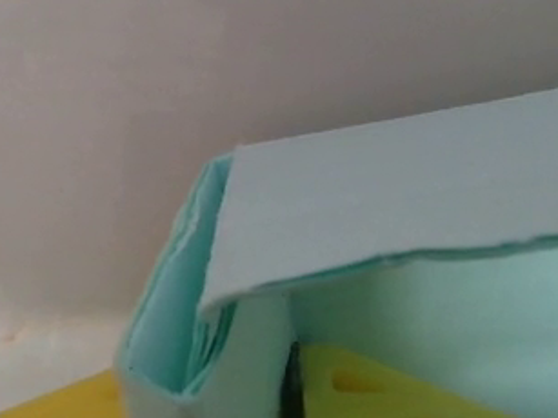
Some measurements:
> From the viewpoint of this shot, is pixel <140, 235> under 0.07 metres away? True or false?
False
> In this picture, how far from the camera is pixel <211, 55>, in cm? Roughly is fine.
Approx. 10 centimetres
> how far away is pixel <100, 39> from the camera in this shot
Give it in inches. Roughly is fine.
Approx. 4 inches
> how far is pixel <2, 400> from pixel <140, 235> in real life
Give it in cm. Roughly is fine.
Approx. 4 centimetres
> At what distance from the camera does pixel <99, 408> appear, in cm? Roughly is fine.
Approx. 8 centimetres
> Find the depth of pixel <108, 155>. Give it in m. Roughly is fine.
Approx. 0.10 metres
